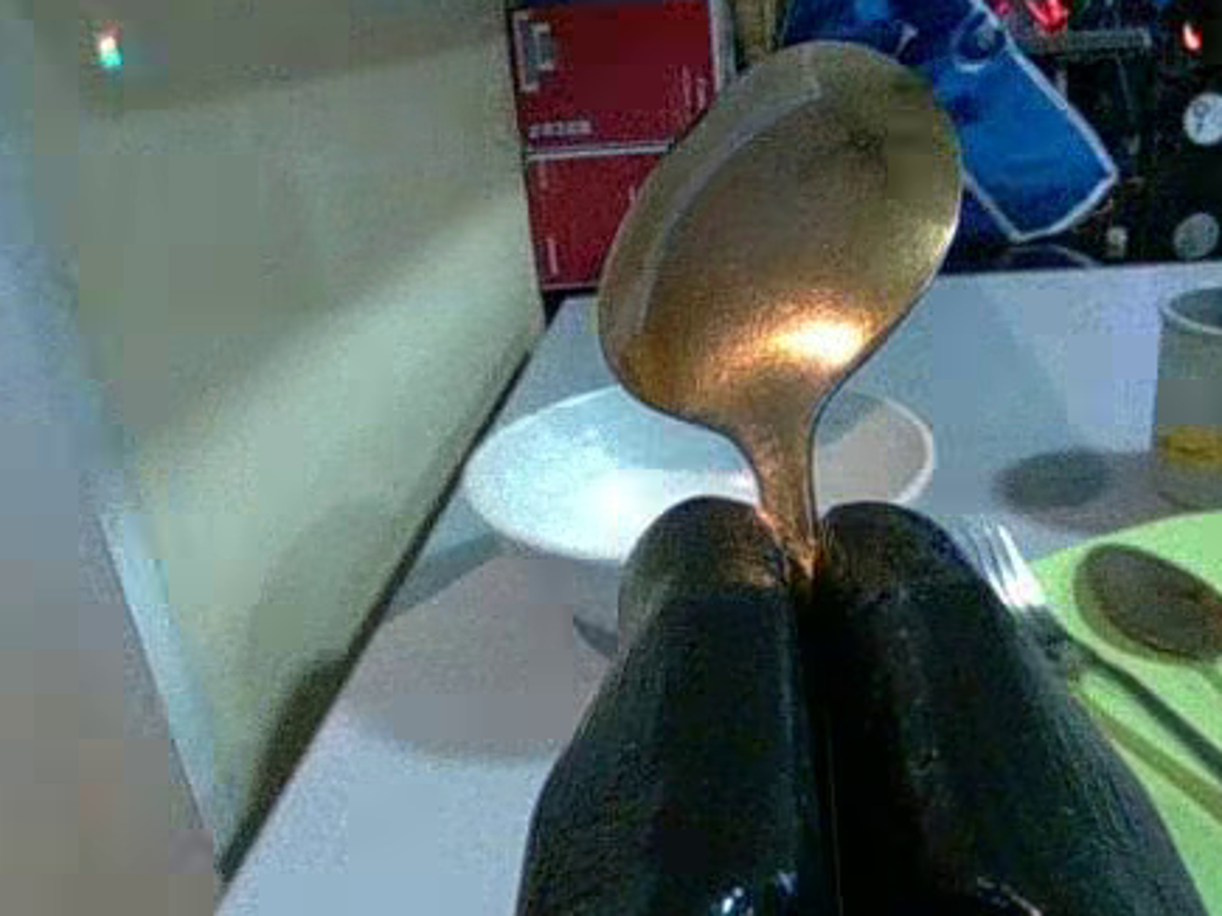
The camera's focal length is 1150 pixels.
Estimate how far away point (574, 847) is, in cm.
6.2
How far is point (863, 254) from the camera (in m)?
0.121
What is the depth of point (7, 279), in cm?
28.0
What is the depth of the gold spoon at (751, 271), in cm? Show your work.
Real span ≈ 3.3 cm
Edge pixels: (623, 216), (892, 332)
Span in the image = sqrt((892 - 623)^2 + (332 - 216)^2) = 293 px
Depth = focal length * real span / span in the image = 1150 * 3.3 / 293 = 13.0 cm
